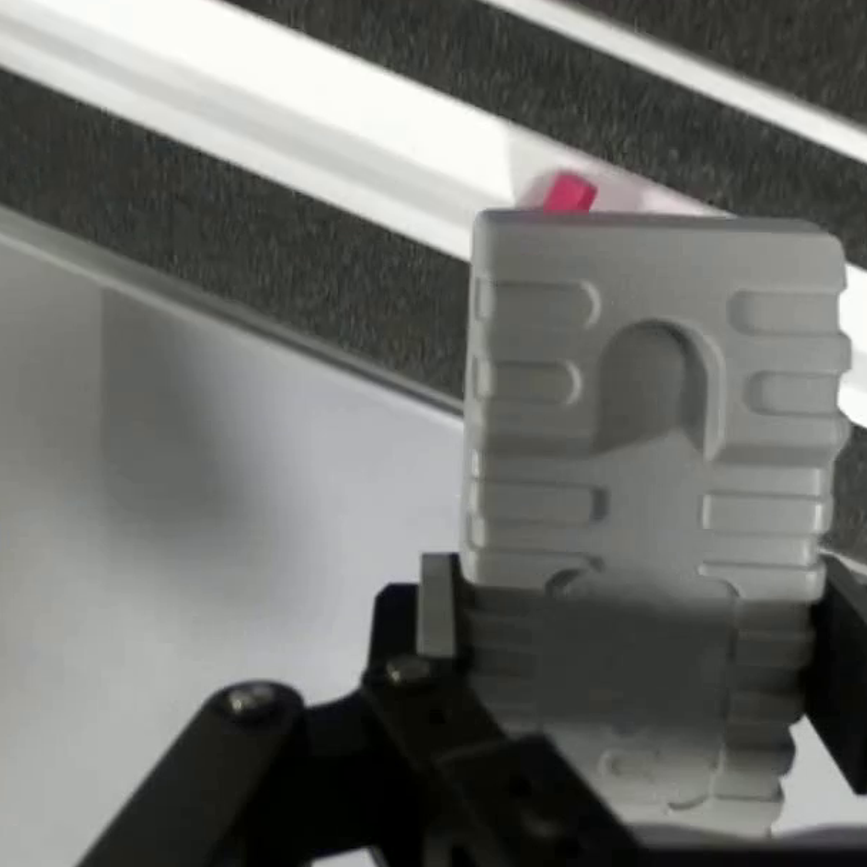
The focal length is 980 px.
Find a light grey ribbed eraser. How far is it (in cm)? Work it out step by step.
Pixel: (658, 428)
Edges: (465, 515), (826, 530)
Size in the image = sqrt((826 - 465)**2 + (530 - 515)**2) = 361 px
Real size ~ 5.5 cm
Distance from the camera = focal length * real size / size in the image = 980 * 5.5 / 361 = 14.9 cm
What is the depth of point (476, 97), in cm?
134.3
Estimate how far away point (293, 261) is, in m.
1.618
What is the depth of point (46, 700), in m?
0.408
